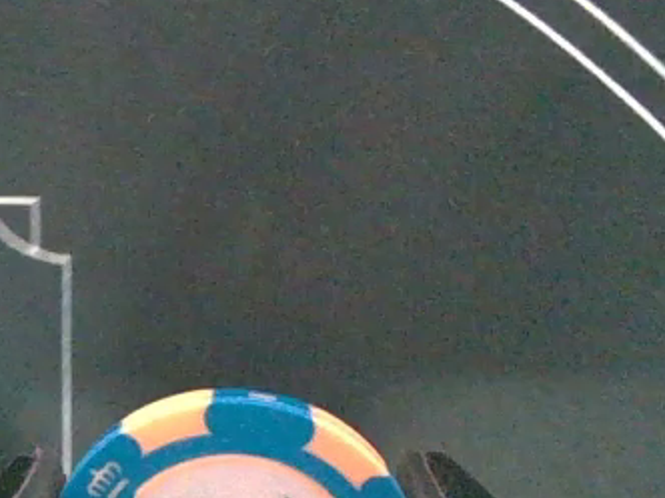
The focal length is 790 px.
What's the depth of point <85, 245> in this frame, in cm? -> 10.9 centimeters.
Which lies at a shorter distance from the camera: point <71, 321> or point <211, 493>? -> Point <211, 493>.
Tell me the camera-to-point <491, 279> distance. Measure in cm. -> 11.9 centimeters.
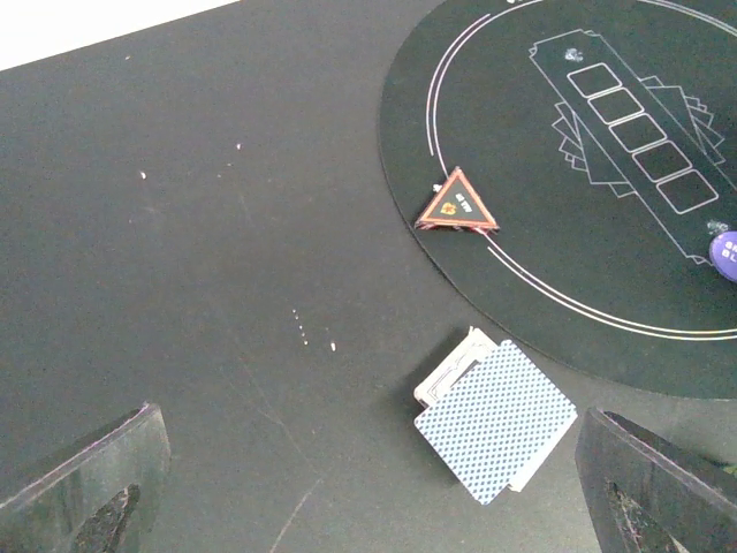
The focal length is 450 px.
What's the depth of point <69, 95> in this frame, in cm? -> 42.3 centimeters.
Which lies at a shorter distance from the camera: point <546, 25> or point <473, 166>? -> Point <473, 166>.
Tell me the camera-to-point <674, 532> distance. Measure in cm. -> 6.8 centimeters.
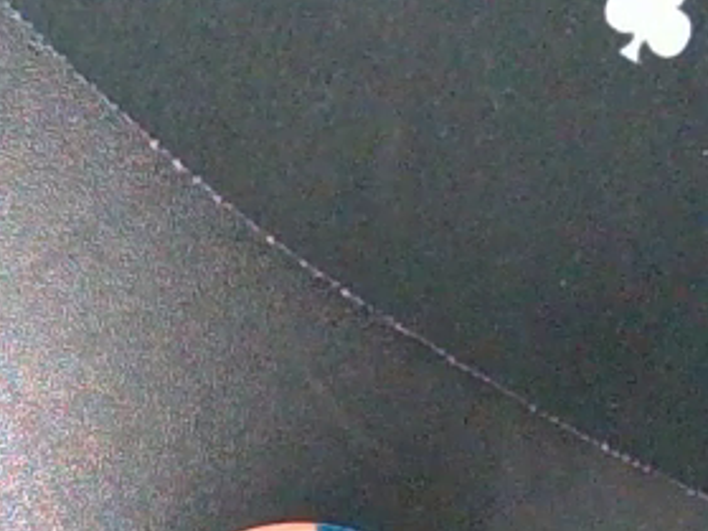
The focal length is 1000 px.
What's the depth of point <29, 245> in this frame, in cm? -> 10.4 centimeters.
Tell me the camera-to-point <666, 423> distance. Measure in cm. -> 10.6 centimeters.
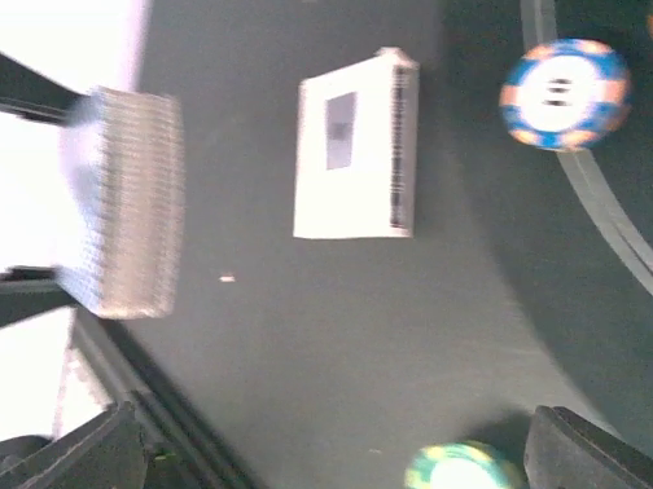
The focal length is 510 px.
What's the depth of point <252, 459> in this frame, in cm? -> 34.2 centimeters.
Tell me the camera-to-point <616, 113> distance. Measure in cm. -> 18.1 centimeters.
